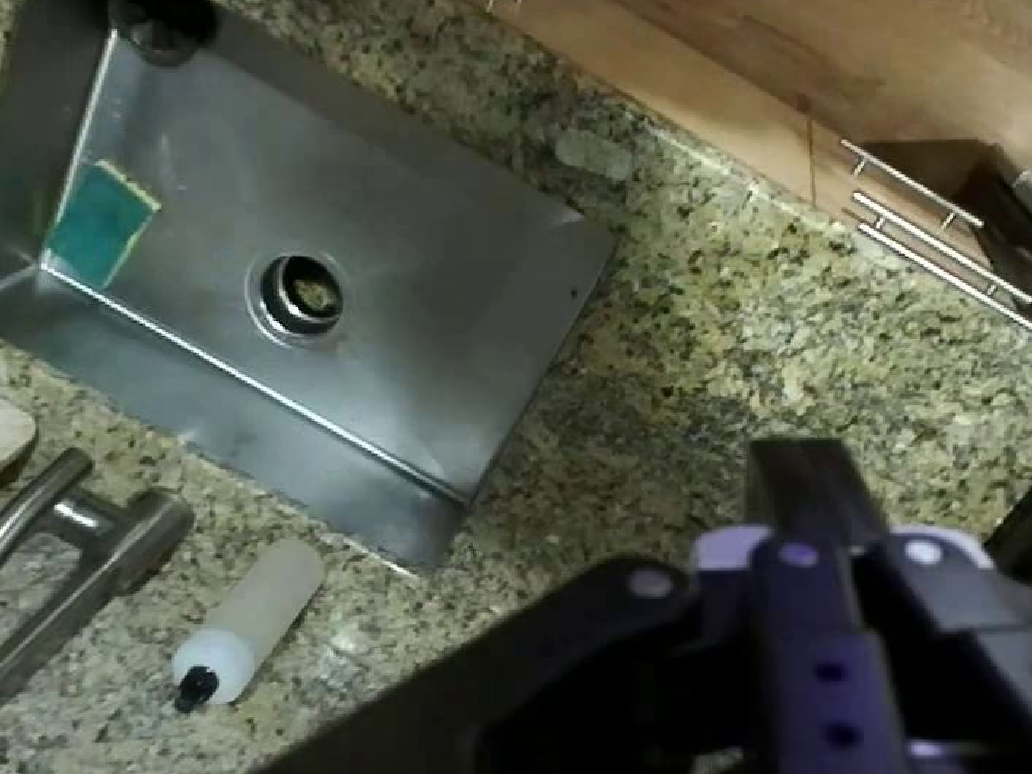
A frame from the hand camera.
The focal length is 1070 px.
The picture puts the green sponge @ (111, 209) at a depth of 107 cm.
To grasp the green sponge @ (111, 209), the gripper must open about 8 cm.
